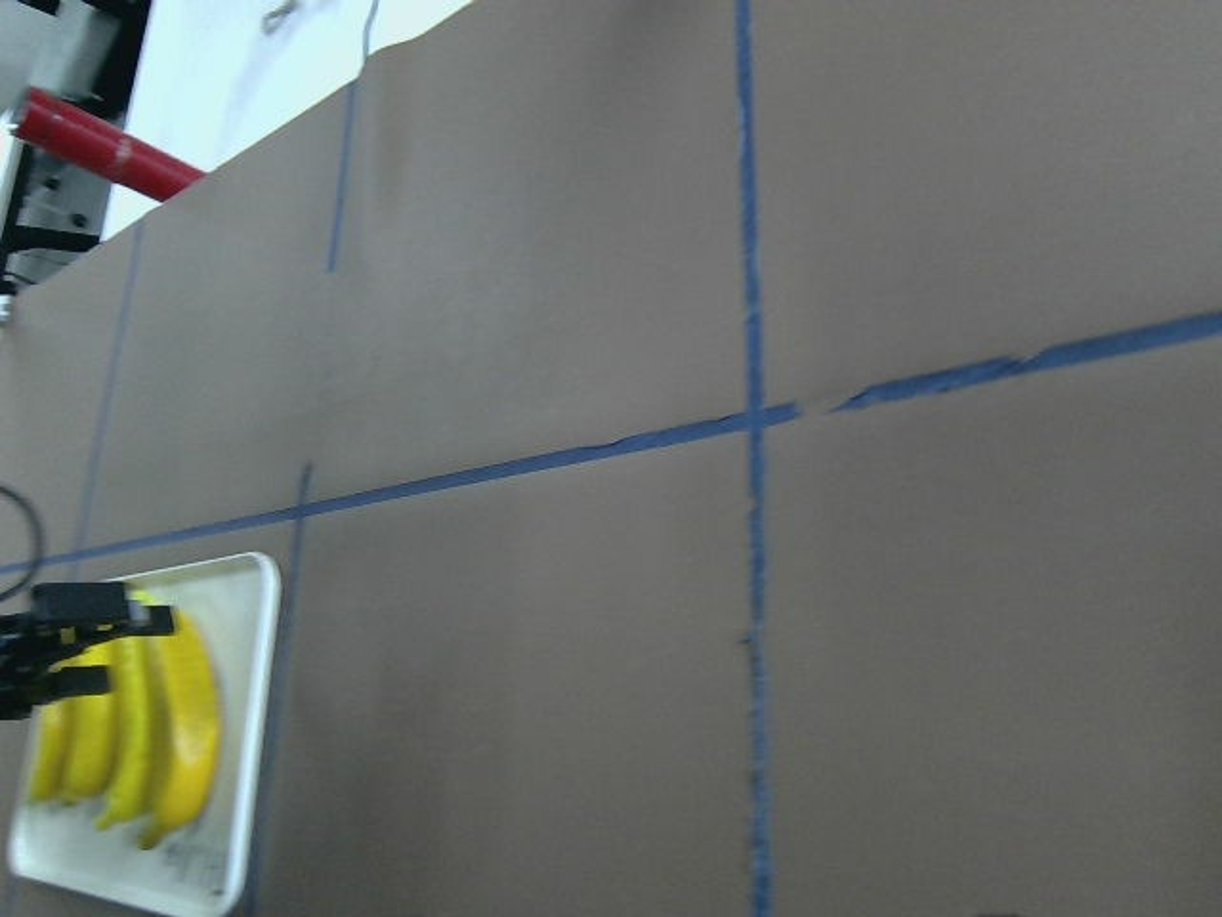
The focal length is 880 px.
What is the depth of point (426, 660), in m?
0.566
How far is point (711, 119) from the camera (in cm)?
52.5
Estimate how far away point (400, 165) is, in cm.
72.2
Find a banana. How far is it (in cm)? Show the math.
Position in the image: (184, 682)
Edges: (178, 827), (187, 615)
Apparent span = sqrt((187 - 178)**2 + (827 - 615)**2) = 212 px
Actual span ~ 17.1 cm
Depth = focal length * actual span / apparent span = 880 * 17.1 / 212 = 71.0 cm
